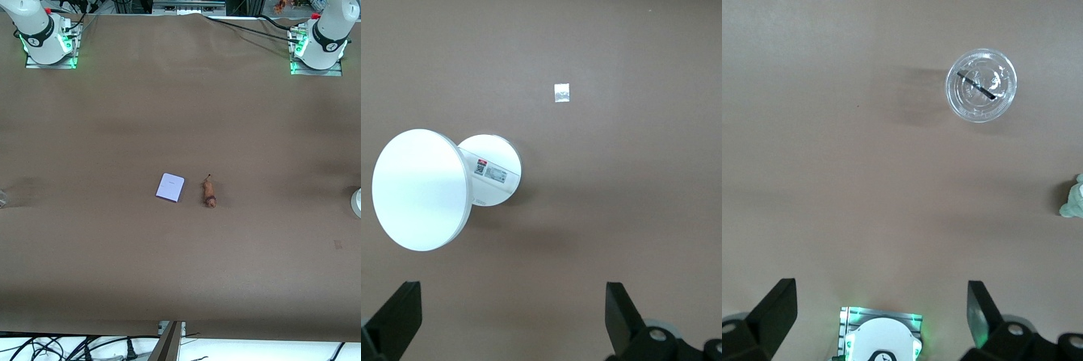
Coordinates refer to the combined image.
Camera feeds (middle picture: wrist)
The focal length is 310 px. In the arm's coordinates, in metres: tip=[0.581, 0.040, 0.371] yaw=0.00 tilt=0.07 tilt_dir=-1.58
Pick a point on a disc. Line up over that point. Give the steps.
Disc: pixel (443, 186)
Spot straight below the gripper: (527, 171)
Offset right in the picture ≈ -0.072 m
Offset up in the picture ≈ 0.029 m (measured in the arm's xy plane; from this camera angle, the point appears below the landing spot)
Picture right, in the arm's axes = (cos(yaw), sin(yaw)) = (cos(0.00), sin(0.00)) = (1.000, 0.000)
Picture up, in the arm's axes = (-sin(yaw), cos(yaw)) = (0.000, 1.000)
Move = offset right × picture right + offset up × picture up = -0.072 × (1.000, 0.000) + 0.029 × (0.000, 1.000) = (-0.072, 0.029) m
New position = tip + move = (0.581, 0.040) + (-0.072, 0.029) = (0.509, 0.069) m
Length of the move = √((-0.072)² + 0.029²) = 0.078 m
Already lined up (within 0.02 m)? 0.078 ≥ 0.02, so no
